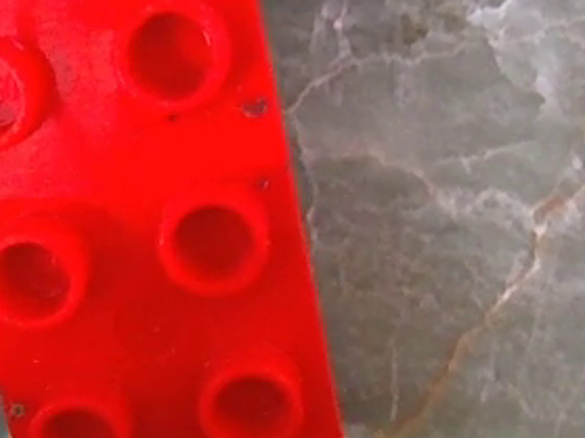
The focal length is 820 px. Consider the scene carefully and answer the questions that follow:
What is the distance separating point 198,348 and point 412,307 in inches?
1.38

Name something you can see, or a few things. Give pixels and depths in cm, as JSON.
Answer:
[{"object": "red brick", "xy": [126, 260], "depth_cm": 7.2}]

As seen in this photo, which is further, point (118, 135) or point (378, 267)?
point (378, 267)

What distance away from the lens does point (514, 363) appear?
104mm

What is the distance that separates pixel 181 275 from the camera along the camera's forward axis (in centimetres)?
7.0

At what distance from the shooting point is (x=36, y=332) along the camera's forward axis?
0.07m

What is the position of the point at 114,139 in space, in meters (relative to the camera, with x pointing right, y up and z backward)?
(-0.015, 0.007, -0.069)

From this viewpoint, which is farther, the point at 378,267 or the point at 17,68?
the point at 378,267

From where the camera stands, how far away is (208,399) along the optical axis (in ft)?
0.24

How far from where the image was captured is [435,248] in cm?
9.9

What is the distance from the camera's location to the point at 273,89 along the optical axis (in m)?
0.07

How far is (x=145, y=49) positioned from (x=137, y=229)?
1.6 centimetres

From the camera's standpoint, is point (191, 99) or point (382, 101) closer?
point (191, 99)

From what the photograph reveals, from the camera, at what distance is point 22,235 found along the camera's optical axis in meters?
0.07

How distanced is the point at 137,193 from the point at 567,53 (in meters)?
0.05

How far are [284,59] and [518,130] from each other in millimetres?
28

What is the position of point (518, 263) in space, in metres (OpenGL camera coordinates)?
(0.027, -0.005, -0.100)

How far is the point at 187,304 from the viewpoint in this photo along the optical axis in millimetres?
74
